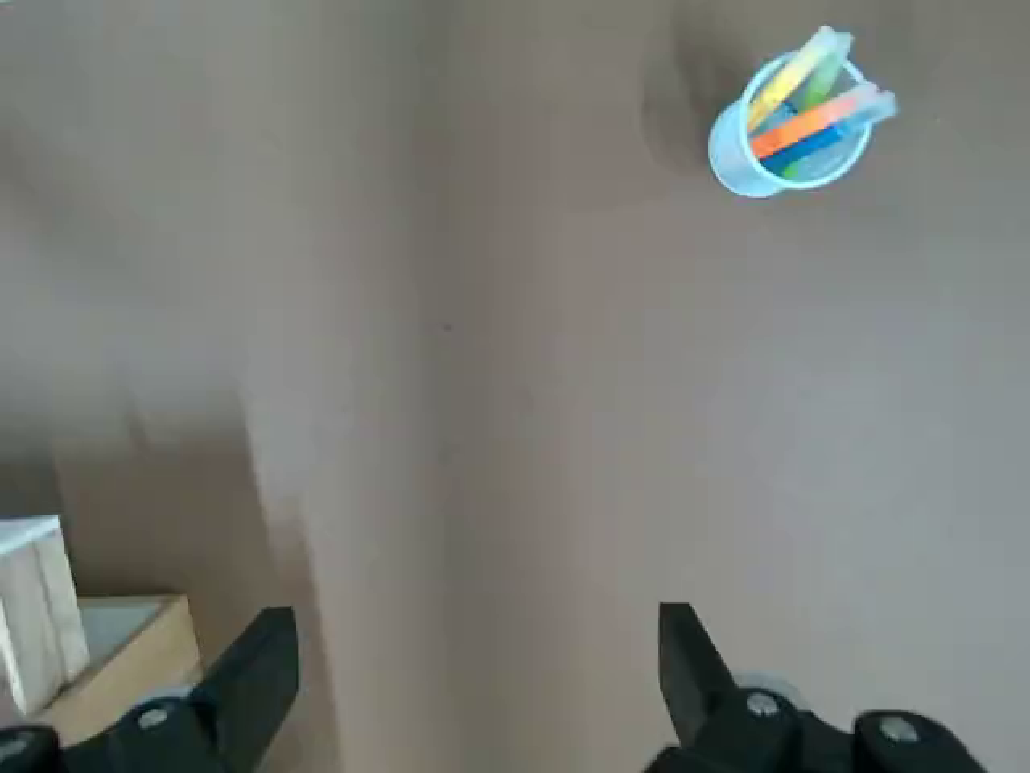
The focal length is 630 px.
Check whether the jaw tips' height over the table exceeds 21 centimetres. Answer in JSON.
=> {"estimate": true}
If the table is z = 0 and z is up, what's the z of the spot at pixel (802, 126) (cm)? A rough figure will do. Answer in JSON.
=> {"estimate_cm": 8}
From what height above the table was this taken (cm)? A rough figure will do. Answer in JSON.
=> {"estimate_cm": 56}
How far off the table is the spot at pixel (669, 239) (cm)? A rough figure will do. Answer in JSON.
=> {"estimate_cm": 0}
